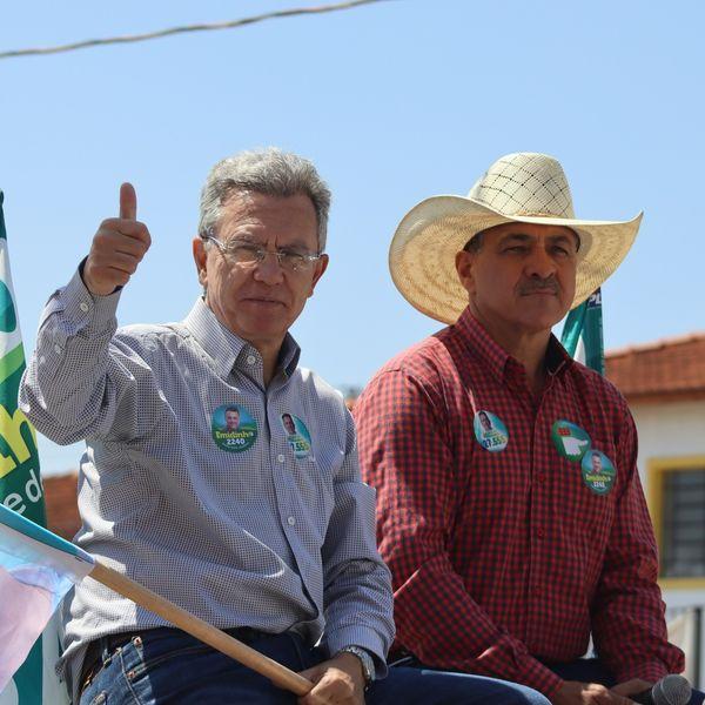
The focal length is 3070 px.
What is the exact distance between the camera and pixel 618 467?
9976mm

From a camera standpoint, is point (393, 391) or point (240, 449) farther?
point (393, 391)

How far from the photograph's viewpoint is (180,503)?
7520 millimetres

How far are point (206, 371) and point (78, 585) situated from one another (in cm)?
71

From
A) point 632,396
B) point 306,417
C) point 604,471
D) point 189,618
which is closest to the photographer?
point 189,618

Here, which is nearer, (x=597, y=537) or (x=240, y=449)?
(x=240, y=449)

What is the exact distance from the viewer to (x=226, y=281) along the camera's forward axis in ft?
26.4

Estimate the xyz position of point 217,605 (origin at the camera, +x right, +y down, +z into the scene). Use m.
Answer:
(-0.33, 0.61, 7.44)

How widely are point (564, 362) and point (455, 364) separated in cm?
46

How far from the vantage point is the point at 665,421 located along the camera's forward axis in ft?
107

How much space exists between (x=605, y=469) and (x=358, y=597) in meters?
1.88

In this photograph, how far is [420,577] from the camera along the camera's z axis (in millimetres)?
8872

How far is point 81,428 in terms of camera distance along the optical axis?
709cm

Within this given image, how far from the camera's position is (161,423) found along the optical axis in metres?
7.59

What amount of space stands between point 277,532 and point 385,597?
1.90 ft

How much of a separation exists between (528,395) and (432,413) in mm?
497

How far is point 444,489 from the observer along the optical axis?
30.0 ft

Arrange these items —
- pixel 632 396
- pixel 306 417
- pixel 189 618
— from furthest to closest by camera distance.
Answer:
pixel 632 396, pixel 306 417, pixel 189 618

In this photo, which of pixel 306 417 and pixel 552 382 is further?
pixel 552 382

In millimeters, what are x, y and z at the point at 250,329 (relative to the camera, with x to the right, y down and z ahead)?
(-265, -60, 8000)

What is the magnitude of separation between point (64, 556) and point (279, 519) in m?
0.88

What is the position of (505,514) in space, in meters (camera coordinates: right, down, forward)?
(0.46, 0.49, 9.25)

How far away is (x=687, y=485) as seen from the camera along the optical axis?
32.6m
